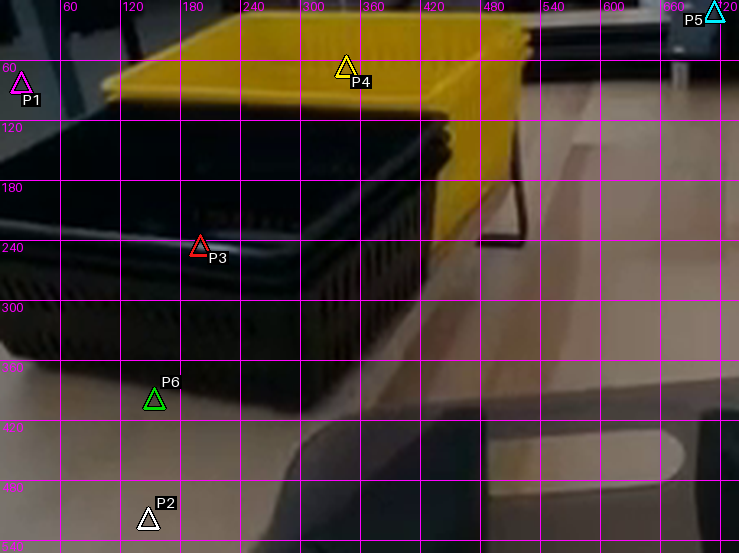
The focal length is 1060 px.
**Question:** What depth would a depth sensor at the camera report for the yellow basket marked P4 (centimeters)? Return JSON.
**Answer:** {"estimate_cm": 51.5}

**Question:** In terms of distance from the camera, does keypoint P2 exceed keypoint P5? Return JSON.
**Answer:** {"estimate": false}

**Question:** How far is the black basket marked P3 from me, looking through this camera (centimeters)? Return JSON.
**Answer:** {"estimate_cm": 31.9}

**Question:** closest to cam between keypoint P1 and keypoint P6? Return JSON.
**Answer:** {"estimate": "keypoint P6"}

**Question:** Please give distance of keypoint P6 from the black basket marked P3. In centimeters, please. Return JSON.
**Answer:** {"estimate_cm": 7.8}

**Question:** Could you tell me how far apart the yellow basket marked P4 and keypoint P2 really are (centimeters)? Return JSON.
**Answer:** {"estimate_cm": 26.8}

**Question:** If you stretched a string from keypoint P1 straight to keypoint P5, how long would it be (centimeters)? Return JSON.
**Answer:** {"estimate_cm": 376.9}

